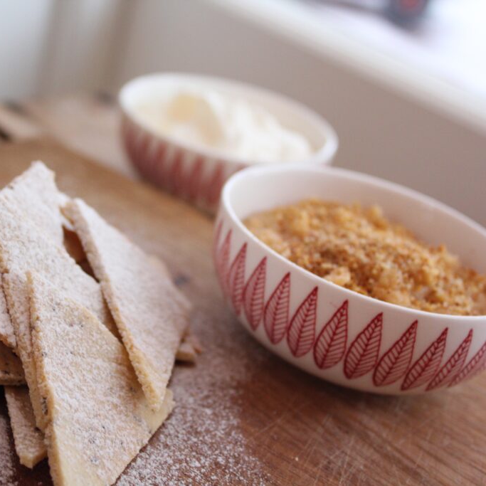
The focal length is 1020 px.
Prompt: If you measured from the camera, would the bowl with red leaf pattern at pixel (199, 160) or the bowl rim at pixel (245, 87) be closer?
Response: The bowl with red leaf pattern

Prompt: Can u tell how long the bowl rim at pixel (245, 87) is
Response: 0.124 m

